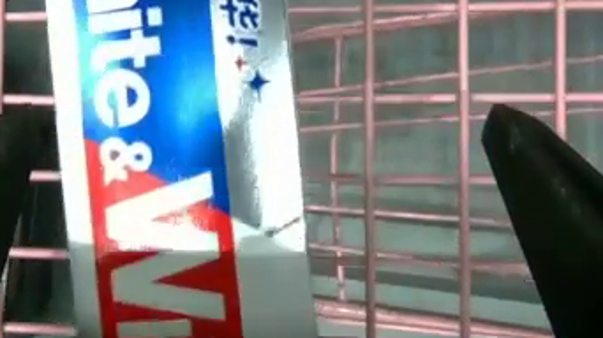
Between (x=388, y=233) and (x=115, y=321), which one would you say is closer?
(x=115, y=321)

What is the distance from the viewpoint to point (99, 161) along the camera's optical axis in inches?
3.81

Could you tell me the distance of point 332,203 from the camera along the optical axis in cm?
73.2

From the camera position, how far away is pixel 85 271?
97 mm

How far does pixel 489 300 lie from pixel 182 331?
726mm

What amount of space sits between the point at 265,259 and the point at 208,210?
13 millimetres

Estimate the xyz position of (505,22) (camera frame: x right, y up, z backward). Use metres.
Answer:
(0.248, 0.185, -0.766)

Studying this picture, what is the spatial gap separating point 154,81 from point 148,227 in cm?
2.5

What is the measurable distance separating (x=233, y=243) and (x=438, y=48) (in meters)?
0.71

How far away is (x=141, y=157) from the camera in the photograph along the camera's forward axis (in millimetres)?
97

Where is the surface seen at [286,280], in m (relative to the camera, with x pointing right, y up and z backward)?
(-0.003, -0.019, -0.101)

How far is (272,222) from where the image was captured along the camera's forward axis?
0.10 m

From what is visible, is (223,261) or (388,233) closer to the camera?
(223,261)

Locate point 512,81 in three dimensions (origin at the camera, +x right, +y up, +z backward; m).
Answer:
(0.256, 0.110, -0.768)

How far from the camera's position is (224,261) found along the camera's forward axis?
99 mm

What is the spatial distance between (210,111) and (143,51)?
0.02 metres

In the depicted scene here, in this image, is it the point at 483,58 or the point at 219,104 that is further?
the point at 483,58

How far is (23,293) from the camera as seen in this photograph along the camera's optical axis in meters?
0.62

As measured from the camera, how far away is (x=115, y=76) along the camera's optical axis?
97mm

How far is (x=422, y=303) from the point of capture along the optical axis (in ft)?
2.52
